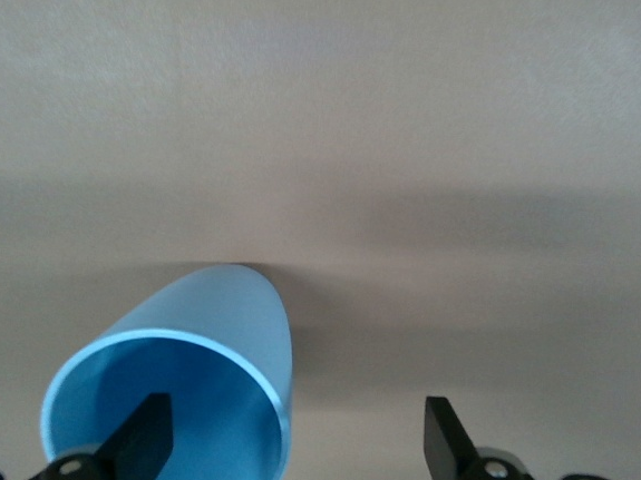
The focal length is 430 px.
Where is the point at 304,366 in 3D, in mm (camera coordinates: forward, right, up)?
(241, -9, -71)

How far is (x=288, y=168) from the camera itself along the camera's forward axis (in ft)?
0.700

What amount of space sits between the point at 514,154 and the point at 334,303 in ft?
0.385

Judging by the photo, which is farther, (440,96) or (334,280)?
(334,280)

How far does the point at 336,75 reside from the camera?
7.94 inches

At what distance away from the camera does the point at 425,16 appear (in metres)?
0.194

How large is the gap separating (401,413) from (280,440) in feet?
0.398

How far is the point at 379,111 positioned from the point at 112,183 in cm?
13.7

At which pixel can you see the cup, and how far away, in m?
(222, 314), 0.150 m

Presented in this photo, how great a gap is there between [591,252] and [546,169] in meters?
0.051

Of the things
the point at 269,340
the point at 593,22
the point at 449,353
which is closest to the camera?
the point at 269,340

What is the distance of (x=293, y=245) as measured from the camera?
0.223 meters

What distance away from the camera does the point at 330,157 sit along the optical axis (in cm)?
21.1

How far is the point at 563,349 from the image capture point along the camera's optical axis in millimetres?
234

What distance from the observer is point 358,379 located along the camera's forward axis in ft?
0.794

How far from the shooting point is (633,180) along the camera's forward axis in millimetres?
209

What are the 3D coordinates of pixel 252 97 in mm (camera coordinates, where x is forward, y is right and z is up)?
(205, -32, 67)

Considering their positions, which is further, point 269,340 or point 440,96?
point 440,96
